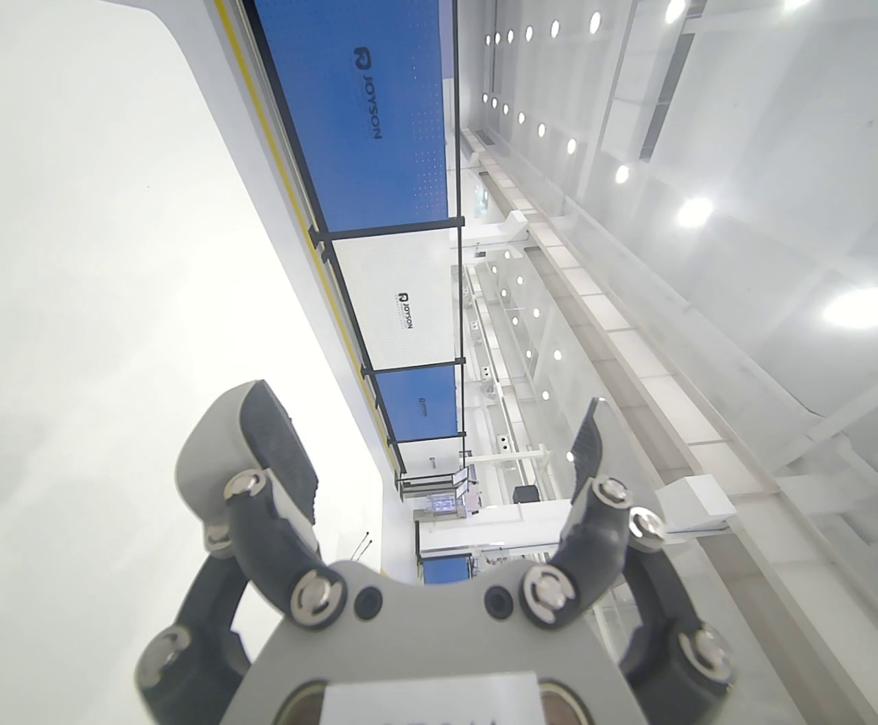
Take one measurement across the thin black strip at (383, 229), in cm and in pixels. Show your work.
Physical size ~ 88.4 cm
Opposite edges: (319, 238), (464, 220)
Size in pixels = sqrt((464 - 319)**2 + (238 - 220)**2) = 146 px
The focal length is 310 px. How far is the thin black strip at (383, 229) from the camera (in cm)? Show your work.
Distance from the camera = focal length * physical size / size in pixels = 310 * 88.4 / 146 = 187.7 cm
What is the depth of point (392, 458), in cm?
373.8
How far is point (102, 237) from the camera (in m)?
0.19
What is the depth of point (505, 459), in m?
5.46
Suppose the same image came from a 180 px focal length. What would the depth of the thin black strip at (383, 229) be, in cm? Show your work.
Distance from the camera = focal length * physical size / size in pixels = 180 * 88.4 / 146 = 109.0 cm
